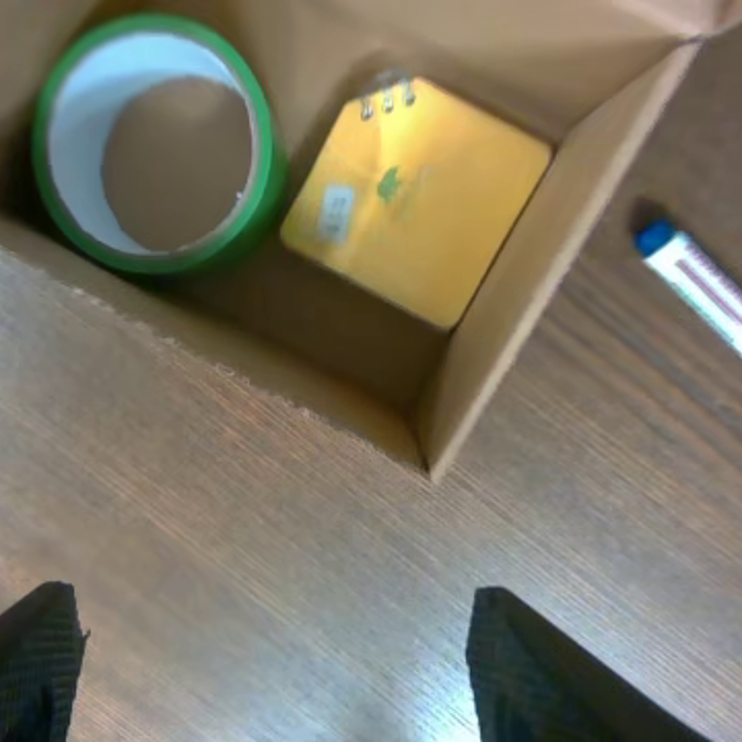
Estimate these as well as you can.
If the notepad is struck on the side facing toward the green tape roll, which way does it get knocked from the camera's view, left or right? Return JSON. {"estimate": "right"}
To get the notepad sliding away from the green tape roll, which side of it do I hit, left or right, camera view? Return JSON. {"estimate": "left"}
If the box @ <574, 64> were slid sideways to the nearer side edge of the photo, which edge would it reach, right or left? Return JSON. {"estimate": "right"}
Scanning the photo from top to bottom, do you reach the notepad after the green tape roll? Return JSON. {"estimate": "yes"}
